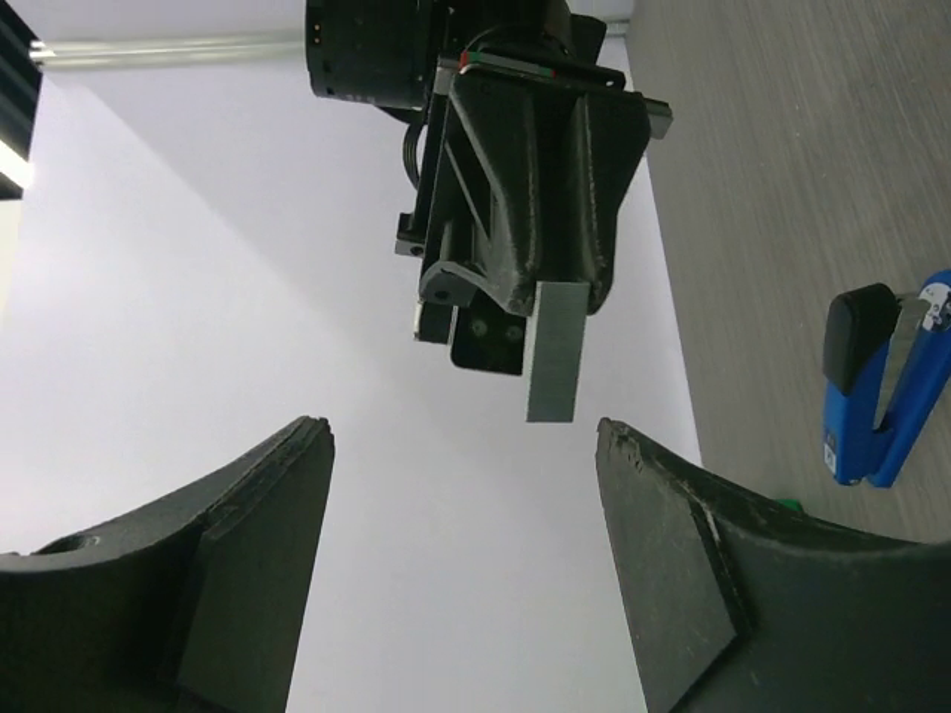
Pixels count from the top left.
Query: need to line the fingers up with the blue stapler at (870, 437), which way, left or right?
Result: right
